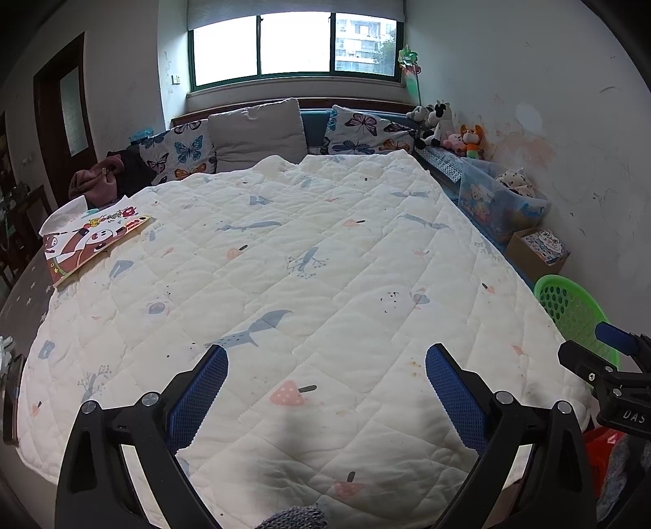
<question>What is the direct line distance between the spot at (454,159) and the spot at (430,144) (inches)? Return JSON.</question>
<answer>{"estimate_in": 11.3}</answer>
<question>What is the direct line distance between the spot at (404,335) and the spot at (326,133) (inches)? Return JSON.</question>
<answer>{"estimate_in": 61.4}</answer>
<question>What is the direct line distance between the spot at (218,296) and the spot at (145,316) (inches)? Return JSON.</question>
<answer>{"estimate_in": 3.9}</answer>
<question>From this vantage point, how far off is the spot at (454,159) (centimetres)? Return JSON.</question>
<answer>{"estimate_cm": 119.1}</answer>
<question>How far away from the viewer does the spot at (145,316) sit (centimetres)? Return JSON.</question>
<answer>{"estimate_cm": 24.1}</answer>
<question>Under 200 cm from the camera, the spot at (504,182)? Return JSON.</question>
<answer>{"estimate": true}</answer>
